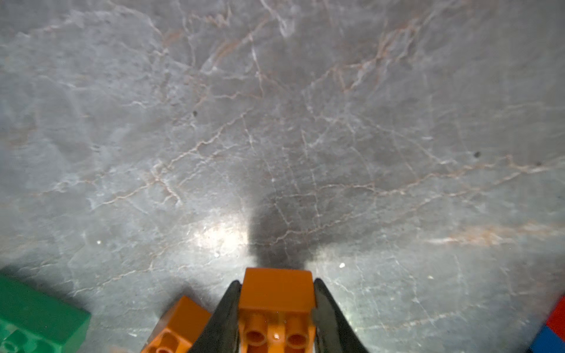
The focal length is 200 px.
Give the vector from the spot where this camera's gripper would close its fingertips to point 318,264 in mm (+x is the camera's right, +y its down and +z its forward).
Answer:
(22, -6, 12)

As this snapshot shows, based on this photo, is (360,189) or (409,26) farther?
(360,189)

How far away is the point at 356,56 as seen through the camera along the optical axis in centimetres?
7.5

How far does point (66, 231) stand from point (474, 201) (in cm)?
21.2

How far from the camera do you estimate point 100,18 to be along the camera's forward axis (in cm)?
7.7

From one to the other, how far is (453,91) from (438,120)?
10mm

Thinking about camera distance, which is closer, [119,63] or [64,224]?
[119,63]

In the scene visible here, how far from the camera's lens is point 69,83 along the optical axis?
3.38 inches

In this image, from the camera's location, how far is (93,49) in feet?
0.265

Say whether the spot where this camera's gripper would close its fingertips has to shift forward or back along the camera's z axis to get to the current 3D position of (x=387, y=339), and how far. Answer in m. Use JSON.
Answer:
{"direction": "forward", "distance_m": 0.026}

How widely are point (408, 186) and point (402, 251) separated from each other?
0.110 feet

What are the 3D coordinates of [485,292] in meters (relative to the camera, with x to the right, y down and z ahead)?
(0.111, 0.058, 0.105)

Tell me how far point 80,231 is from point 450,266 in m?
0.201

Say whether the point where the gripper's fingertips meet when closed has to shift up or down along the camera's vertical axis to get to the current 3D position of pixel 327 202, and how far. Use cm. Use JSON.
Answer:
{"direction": "up", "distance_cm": 3.9}

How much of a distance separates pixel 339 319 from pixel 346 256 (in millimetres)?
40

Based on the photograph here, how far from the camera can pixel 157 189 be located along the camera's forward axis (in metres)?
0.099

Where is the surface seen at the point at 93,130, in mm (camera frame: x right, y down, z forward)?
(-86, -20, 92)

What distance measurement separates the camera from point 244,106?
84mm

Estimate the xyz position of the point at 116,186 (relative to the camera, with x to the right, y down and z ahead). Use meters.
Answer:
(-0.082, 0.005, 0.101)

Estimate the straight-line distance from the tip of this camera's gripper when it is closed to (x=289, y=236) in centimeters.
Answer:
2.3

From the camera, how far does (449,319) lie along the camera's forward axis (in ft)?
0.369

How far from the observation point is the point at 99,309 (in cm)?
13.1

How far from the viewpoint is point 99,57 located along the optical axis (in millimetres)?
82

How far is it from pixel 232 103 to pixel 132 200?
0.072 meters
